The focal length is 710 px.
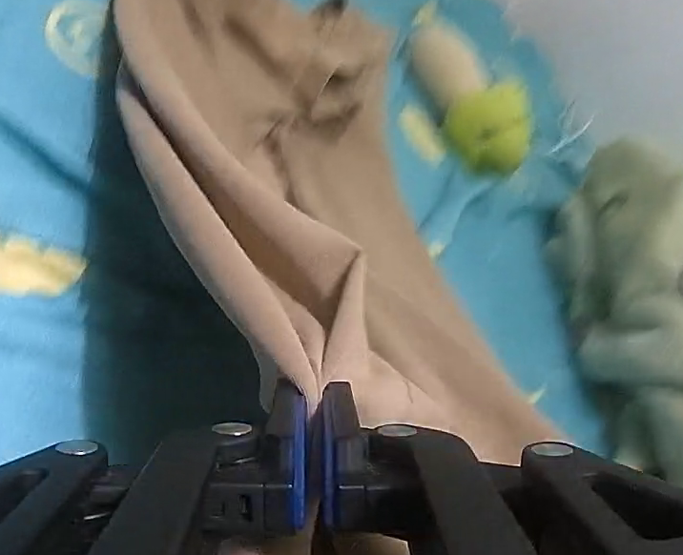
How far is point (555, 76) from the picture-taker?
144.2cm

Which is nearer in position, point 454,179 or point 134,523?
point 134,523

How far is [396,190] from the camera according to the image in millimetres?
587

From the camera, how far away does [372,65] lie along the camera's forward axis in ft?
2.084

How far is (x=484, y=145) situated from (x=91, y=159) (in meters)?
0.508

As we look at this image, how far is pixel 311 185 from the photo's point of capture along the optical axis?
511 mm

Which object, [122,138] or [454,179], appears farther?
[454,179]

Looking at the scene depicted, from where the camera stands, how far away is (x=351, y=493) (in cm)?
10.3

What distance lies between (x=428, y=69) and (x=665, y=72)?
712 millimetres

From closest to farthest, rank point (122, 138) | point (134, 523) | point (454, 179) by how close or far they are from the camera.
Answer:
point (134, 523)
point (122, 138)
point (454, 179)

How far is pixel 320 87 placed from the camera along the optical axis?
1.799 feet

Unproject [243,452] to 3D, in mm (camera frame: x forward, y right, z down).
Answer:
(110, -15, 28)

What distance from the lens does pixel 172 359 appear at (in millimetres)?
353

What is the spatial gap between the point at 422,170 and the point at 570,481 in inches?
24.44

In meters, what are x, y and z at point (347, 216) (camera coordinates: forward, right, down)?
(0.516, 0.005, -0.044)

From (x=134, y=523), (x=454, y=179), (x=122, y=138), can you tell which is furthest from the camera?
(x=454, y=179)

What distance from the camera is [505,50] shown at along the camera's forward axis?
121.0cm

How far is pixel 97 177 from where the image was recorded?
1.234 feet

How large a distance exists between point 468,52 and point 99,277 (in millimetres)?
606

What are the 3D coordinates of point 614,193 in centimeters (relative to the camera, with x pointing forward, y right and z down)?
(73.4, 29.8, -8.8)

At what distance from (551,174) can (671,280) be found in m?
0.386

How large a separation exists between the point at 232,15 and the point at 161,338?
0.298 metres
